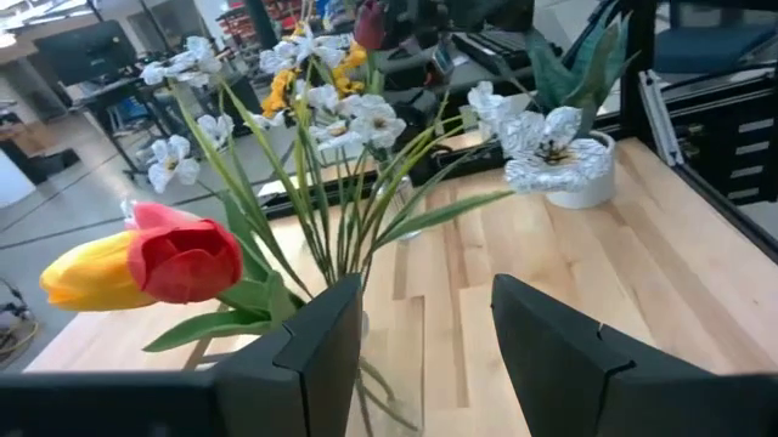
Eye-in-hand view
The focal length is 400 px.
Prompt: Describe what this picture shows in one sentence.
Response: Two dark gripper fingers reach toward a wooden tabletop holding artificial flowers in red, yellow and white, with a potted plant and workshop equipment behind.

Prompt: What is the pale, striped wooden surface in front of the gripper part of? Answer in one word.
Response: Table

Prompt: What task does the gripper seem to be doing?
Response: Handling or arranging artificial flowers

Prompt: Would you say the yellow tulip located at x=85, y=273 is left or right of the gripper?
Response: left

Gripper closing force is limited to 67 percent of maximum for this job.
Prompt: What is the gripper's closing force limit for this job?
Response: 67 percent of maximum

